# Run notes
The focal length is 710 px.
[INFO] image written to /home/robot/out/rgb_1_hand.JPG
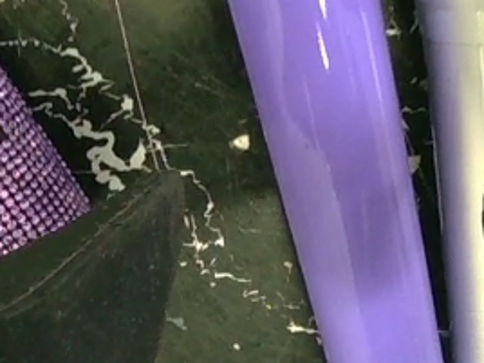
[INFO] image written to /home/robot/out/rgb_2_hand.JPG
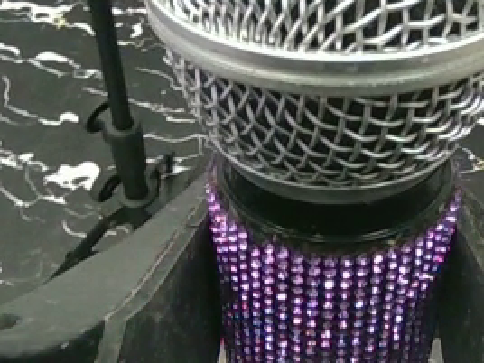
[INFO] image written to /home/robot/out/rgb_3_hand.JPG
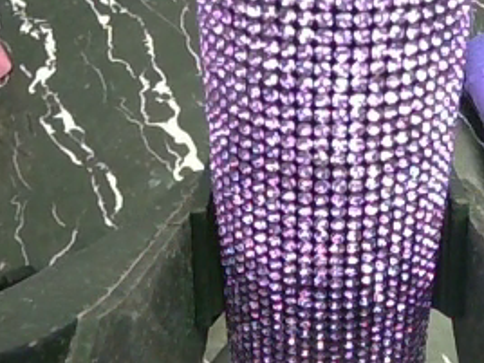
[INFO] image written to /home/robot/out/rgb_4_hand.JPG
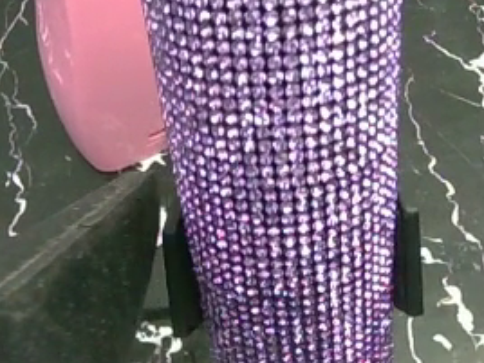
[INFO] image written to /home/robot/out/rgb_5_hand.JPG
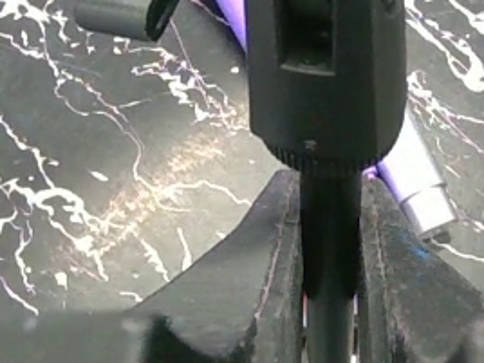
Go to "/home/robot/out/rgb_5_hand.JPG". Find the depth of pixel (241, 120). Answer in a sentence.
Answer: I'd say 43 cm.
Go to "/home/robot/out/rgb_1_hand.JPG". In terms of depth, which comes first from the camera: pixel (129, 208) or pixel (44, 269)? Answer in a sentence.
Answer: Pixel (44, 269) is in front.
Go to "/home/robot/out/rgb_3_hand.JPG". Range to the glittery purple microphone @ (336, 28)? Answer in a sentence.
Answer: I'd say 9 cm.
